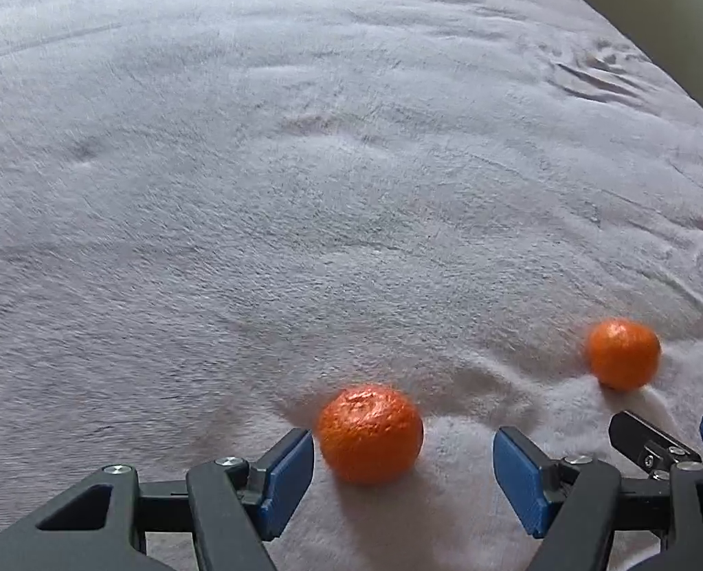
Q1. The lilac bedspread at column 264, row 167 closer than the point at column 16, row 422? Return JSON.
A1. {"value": false}

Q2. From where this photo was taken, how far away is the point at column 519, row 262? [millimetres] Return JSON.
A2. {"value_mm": 332}

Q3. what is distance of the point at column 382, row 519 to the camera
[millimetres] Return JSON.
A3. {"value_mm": 216}

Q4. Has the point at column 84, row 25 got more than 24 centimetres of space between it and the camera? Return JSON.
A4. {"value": true}

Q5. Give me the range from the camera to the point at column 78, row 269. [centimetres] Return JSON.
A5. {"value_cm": 26.6}

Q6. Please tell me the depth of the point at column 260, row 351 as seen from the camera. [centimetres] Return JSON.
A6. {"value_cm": 25.9}

